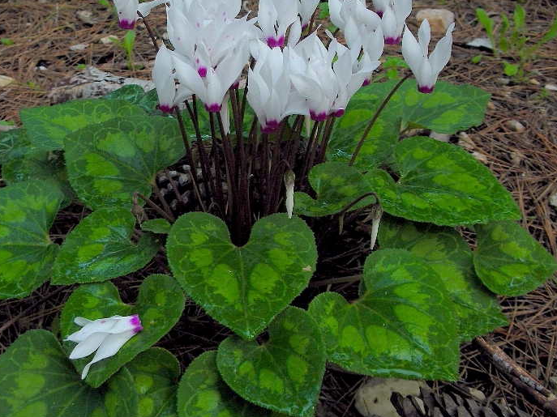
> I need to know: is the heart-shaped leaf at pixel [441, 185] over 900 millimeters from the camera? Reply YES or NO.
NO.
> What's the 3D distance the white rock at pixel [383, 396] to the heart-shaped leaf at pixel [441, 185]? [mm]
About 161 millimeters.
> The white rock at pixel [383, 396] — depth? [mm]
About 493 millimeters.
